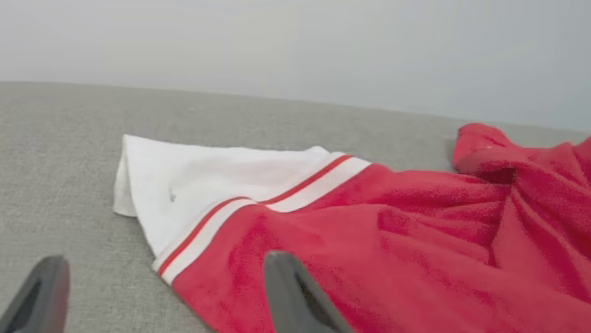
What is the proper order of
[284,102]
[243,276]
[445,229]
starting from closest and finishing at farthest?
[243,276]
[445,229]
[284,102]

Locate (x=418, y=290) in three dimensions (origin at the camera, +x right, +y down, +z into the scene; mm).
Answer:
(48, 50, 215)

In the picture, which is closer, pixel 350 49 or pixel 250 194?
pixel 250 194

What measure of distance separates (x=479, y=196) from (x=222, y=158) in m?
0.148

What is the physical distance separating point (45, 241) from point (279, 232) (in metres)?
0.130

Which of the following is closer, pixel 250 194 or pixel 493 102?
pixel 250 194

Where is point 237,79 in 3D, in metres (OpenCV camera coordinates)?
(-0.067, -0.101, 0.576)

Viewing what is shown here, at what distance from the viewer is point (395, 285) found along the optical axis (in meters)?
0.213

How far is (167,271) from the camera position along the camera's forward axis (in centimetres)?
23.6

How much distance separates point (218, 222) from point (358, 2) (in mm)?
379

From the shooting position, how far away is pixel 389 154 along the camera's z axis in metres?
0.376

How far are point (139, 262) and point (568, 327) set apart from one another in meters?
0.188

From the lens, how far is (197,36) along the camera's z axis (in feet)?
1.777

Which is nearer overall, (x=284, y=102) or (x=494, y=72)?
(x=284, y=102)

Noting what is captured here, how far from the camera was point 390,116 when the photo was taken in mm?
436

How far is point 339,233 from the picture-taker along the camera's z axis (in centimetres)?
23.2

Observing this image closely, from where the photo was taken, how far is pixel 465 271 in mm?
232

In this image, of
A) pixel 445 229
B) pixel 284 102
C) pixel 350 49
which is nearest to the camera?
pixel 445 229

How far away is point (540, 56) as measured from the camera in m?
0.624

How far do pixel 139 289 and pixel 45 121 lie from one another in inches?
7.87

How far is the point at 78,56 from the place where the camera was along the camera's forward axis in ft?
1.742

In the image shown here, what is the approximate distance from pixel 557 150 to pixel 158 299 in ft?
0.772

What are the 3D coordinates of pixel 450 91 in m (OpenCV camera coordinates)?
(0.171, -0.085, 0.629)
